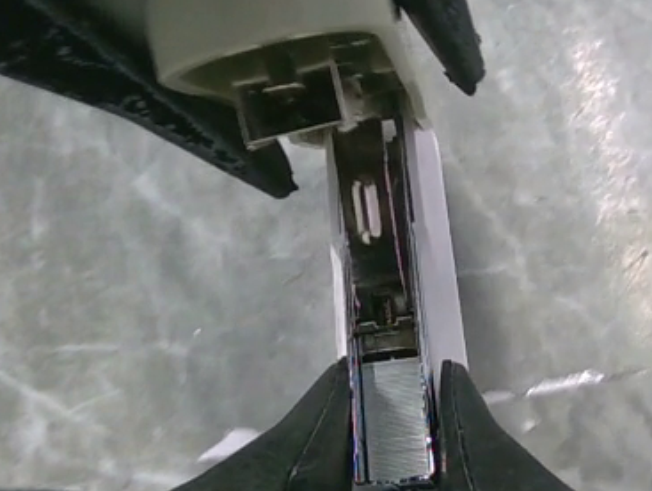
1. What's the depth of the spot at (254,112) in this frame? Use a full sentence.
By my estimate, the spot at (254,112) is 9.6 centimeters from the camera.
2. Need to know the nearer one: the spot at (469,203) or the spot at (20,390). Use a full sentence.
Between the spot at (469,203) and the spot at (20,390), the one more in the foreground is the spot at (469,203).
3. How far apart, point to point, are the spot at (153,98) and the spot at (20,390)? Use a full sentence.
The distance of the spot at (153,98) from the spot at (20,390) is about 16.1 centimeters.
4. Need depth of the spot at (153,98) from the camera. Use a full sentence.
The spot at (153,98) has a depth from the camera of 9.3 centimeters.
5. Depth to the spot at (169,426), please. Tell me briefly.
The depth at the spot at (169,426) is 20.3 centimeters.
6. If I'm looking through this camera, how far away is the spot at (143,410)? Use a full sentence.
The distance between the lens and the spot at (143,410) is 20.8 centimeters.
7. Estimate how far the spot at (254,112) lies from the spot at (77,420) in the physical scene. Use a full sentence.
The estimated distance from the spot at (254,112) to the spot at (77,420) is 15.1 centimeters.
